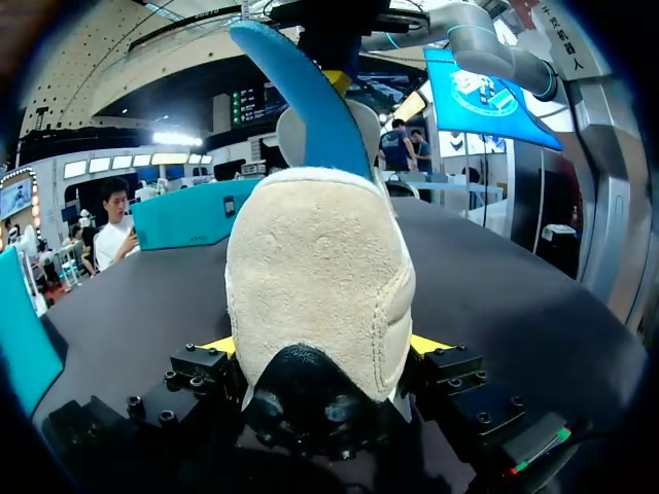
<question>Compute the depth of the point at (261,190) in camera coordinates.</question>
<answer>0.075m</answer>
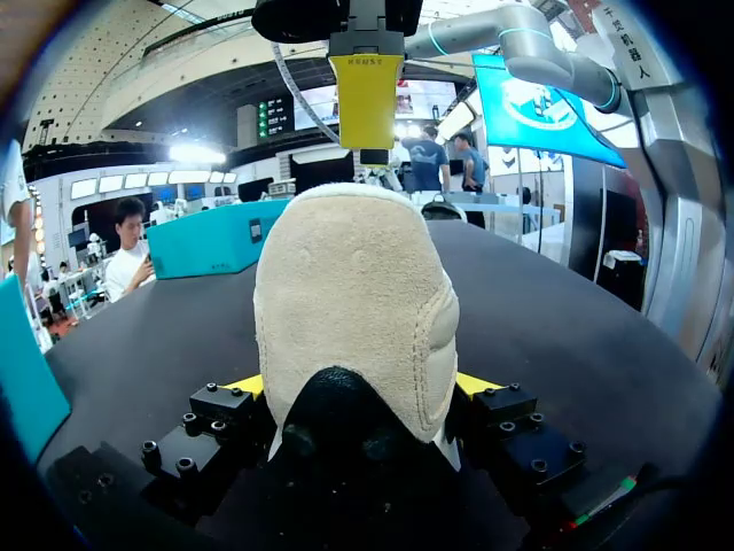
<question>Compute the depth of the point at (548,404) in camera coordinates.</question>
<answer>0.107m</answer>
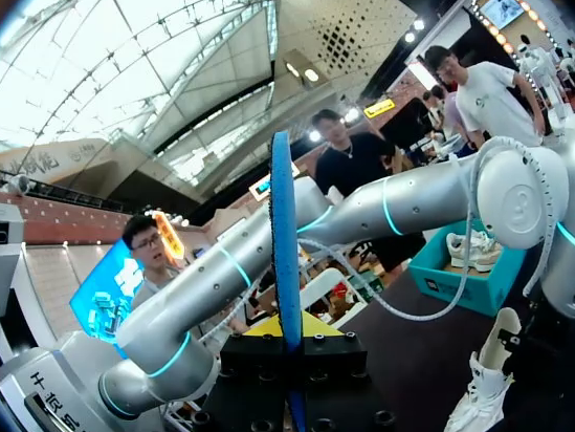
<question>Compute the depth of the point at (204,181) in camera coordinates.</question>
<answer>6.702m</answer>
